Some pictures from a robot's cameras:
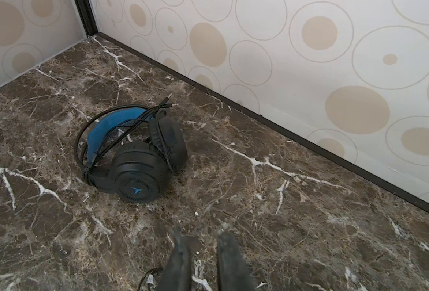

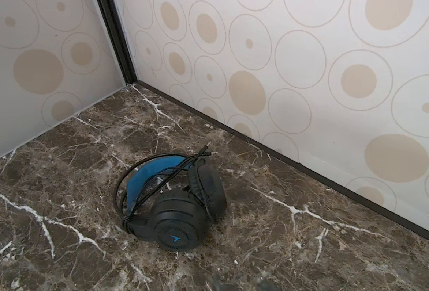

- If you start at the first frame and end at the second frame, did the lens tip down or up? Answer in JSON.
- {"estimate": "up"}
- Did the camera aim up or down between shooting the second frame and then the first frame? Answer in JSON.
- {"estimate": "down"}
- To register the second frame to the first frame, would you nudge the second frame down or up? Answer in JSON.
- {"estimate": "up"}
